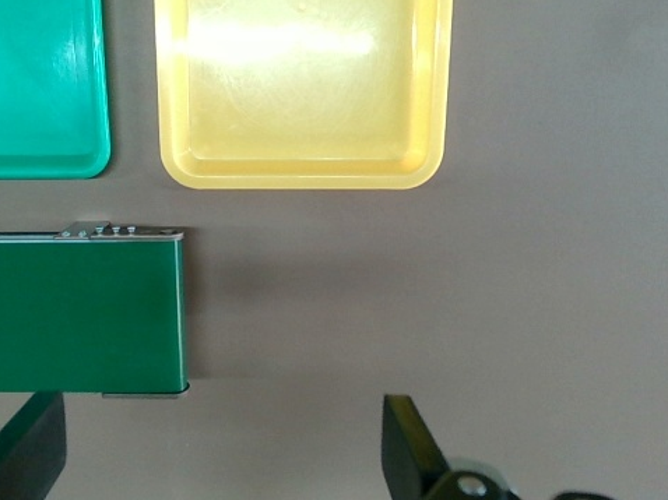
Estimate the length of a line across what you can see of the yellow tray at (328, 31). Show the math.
Real span ≈ 26.2 cm
Edges: (157, 31), (449, 31)
Span in the image = 449 - 157 = 292 px
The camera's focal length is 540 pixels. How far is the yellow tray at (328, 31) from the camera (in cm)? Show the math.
Distance = focal length · real span / span in the image = 540 · 26.2 / 292 = 48.5 cm
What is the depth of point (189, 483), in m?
0.611
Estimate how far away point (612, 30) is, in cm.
50.2
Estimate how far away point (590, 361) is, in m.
0.572
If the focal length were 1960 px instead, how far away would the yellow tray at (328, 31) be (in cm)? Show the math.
Distance = focal length · real span / span in the image = 1960 · 26.2 / 292 = 175.9 cm
